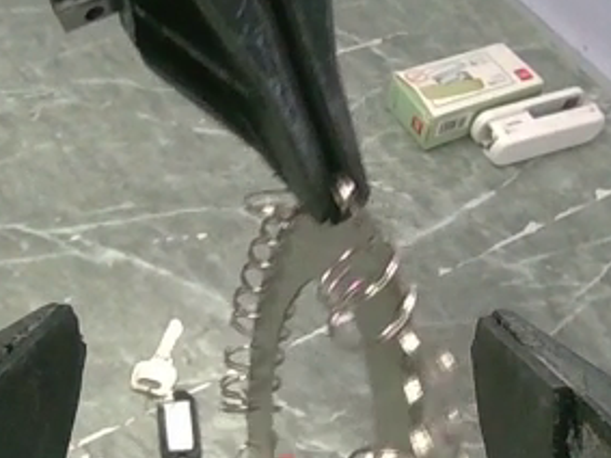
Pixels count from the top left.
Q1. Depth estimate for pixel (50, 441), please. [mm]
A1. About 131 mm

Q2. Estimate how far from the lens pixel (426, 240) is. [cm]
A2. About 59.3 cm

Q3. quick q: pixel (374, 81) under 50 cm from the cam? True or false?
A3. False

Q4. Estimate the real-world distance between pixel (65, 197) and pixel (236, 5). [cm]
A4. About 40.3 cm

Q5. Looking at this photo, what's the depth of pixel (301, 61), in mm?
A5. About 218 mm

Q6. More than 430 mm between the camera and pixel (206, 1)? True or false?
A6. False

